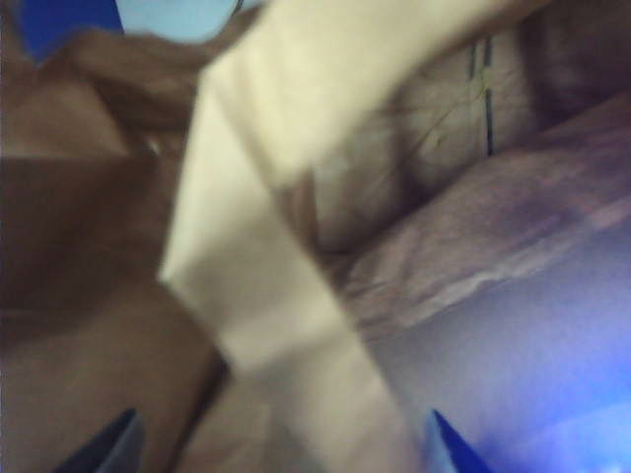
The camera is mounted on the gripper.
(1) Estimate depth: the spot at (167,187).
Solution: 8.4 inches
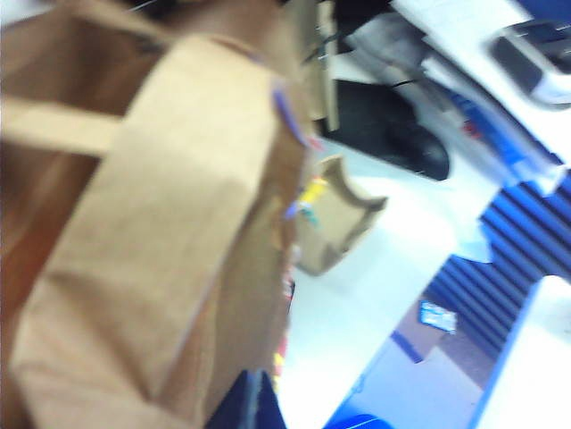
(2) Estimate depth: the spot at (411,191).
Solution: 24.0 inches
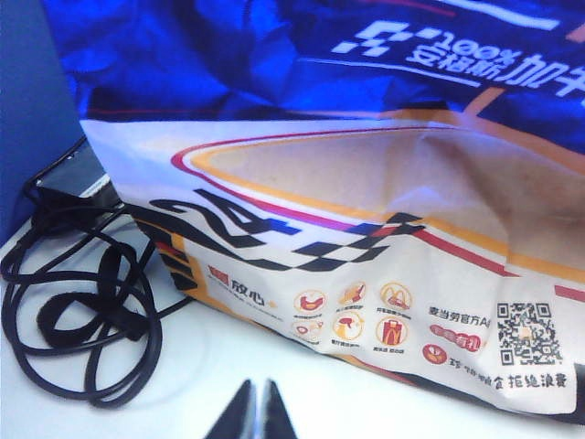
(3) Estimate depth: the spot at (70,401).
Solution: 8.6 inches
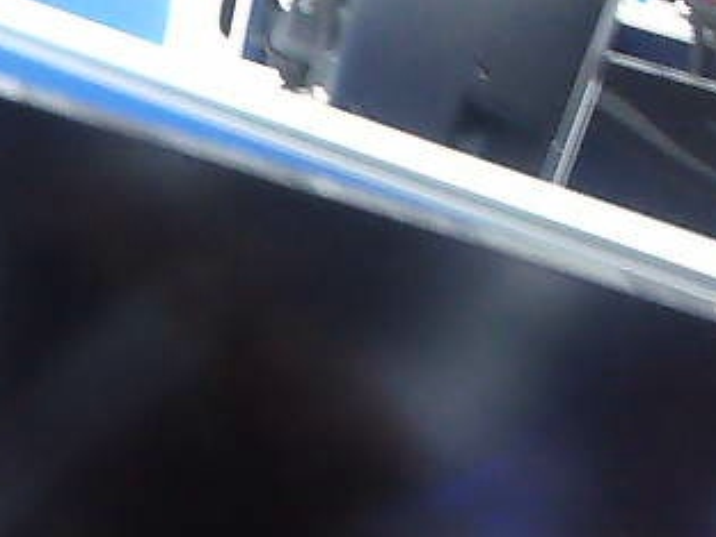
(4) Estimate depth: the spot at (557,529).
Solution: 19.4 inches
